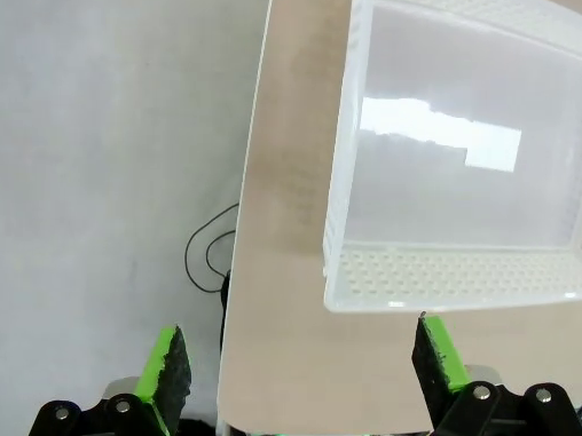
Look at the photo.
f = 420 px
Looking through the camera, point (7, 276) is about 123.2 centimetres away.
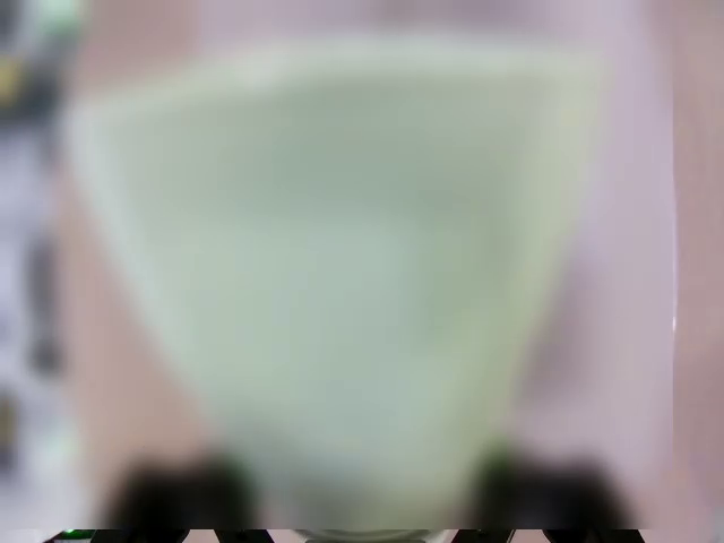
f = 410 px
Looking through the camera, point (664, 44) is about 18.0 centimetres away.
